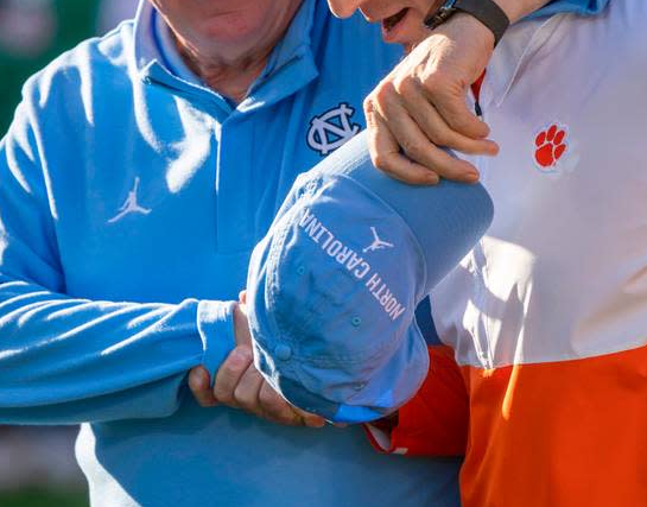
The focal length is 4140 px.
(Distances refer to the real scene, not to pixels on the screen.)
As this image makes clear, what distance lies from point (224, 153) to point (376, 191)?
1.09m

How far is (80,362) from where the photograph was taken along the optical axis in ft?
19.2

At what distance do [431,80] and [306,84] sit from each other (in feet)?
3.85

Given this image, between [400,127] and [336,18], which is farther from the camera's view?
[336,18]

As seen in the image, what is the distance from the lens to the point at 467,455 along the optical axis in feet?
18.7

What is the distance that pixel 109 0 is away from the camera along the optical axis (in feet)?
56.5

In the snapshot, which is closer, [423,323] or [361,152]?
[361,152]

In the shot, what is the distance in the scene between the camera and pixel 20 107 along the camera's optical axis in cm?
662

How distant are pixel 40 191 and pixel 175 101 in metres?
0.26

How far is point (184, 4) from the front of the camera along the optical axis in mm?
6161

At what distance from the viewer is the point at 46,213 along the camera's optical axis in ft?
20.9

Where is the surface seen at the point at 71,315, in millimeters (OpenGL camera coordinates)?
(-361, -88, -5933)

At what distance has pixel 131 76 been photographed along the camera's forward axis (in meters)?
6.41

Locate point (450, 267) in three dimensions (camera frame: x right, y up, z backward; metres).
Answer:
(0.16, -0.02, -5.17)

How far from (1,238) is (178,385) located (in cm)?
61

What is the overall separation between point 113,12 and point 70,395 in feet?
37.1

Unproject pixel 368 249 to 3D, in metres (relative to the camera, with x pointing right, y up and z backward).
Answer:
(0.05, 0.00, -4.93)

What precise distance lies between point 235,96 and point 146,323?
539 millimetres

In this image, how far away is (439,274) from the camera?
5.14 m

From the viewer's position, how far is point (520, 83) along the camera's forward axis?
5.39m

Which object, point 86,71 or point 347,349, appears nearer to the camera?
point 347,349
